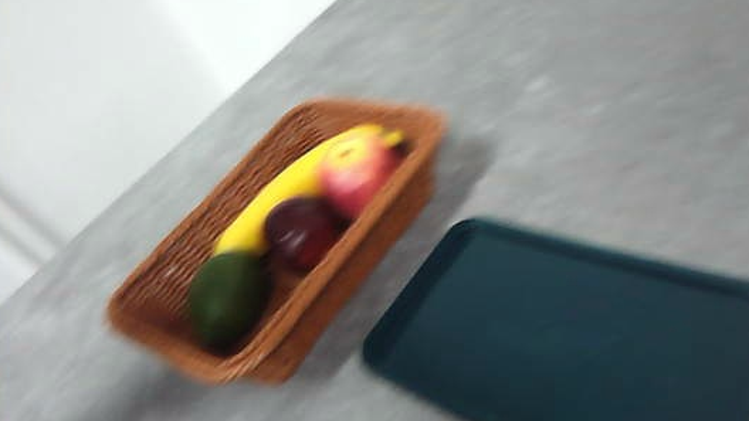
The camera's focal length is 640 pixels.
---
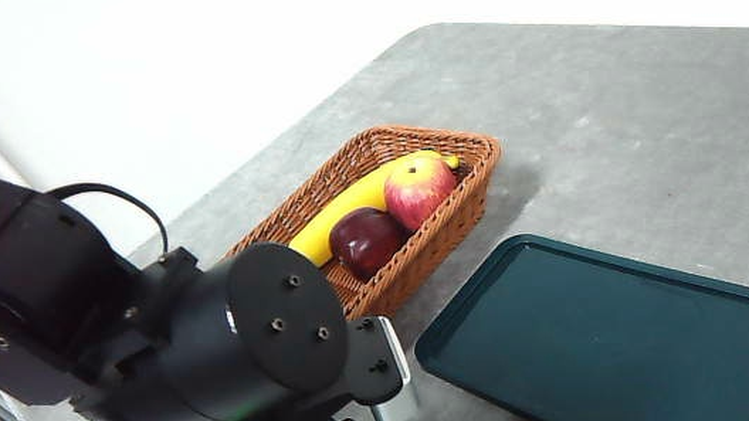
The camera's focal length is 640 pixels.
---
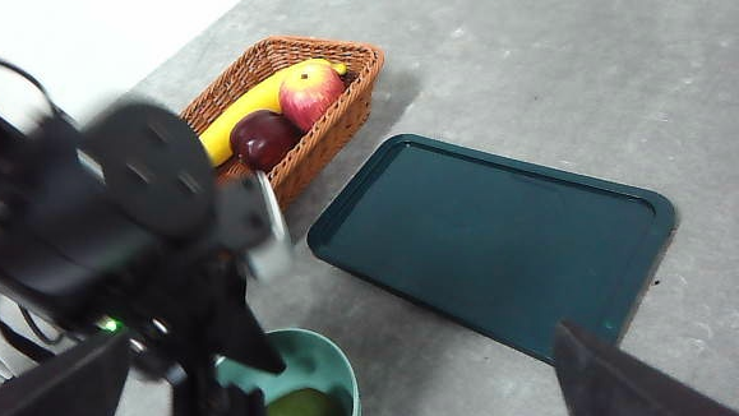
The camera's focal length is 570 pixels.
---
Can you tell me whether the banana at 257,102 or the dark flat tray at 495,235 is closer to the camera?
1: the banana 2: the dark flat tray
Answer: 2
